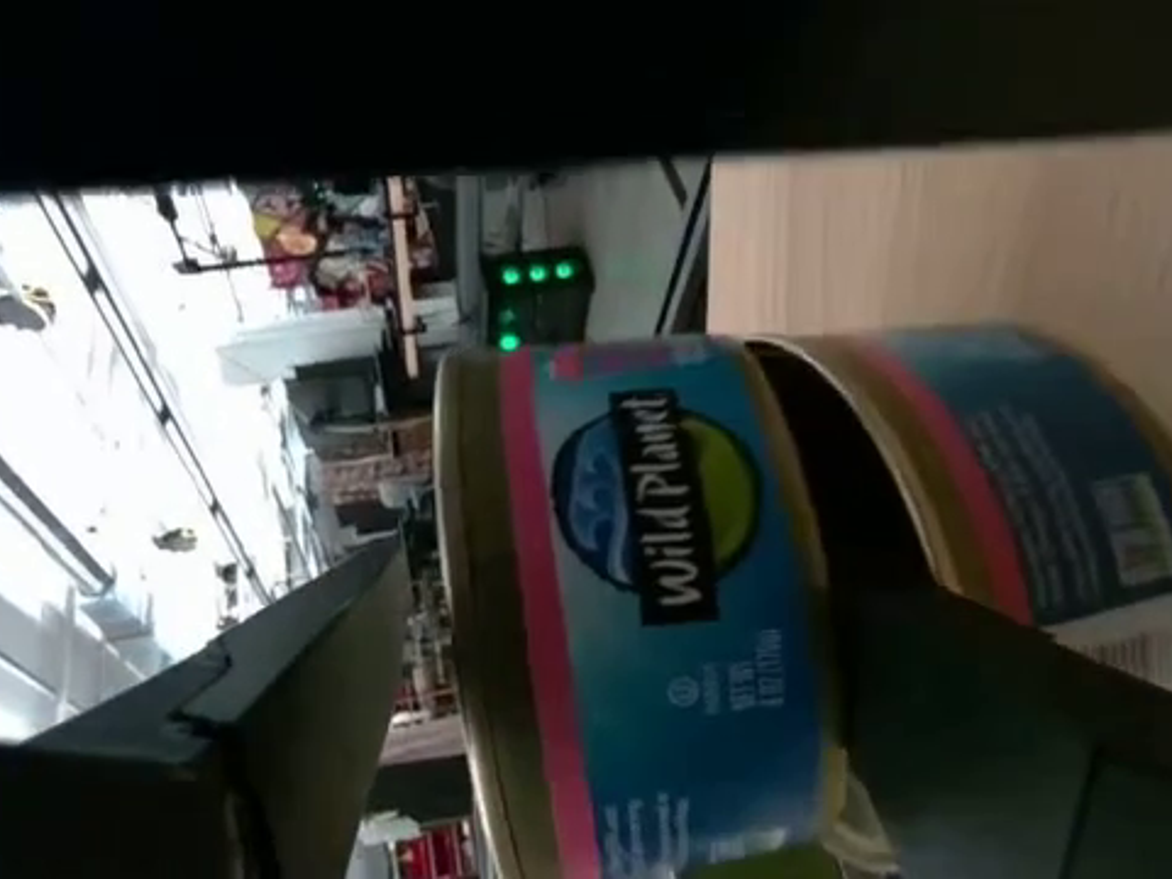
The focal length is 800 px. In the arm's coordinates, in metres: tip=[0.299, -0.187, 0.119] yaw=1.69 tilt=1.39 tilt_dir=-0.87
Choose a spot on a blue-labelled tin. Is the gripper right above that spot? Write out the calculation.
Blue-labelled tin: at (621, 587)
Going straight down, the gripper lands at: (1107, 474)
Offset right in the image ≈ 0.007 m (as if seen from straight overhead; perspective puts the point's pixel left of the landing spot)
Offset up in the image ≈ 0.010 m (as if seen from straight overhead; perspective puts the point's pixel below the landing spot)
Image right, in the arm's axes = (cos(yaw), sin(yaw)) = (cos(1.69), sin(1.69)) = (-0.119, 0.993)
Image up, in the arm's axes = (-sin(yaw), cos(yaw)) = (-0.993, -0.119)
Move = offset right * image right + offset up * image up = 0.007 * (-0.119, 0.993) + 0.010 * (-0.993, -0.119) = (-0.011, 0.006) m
Target = tip + move = (0.299, -0.187) + (-0.011, 0.006) = (0.288, -0.181) m
Distance to move = sqrt((-0.011)^2 + 0.006^2) = 0.013 m
Lined up (within 0.02 m)? 0.013 < 0.02, so yes
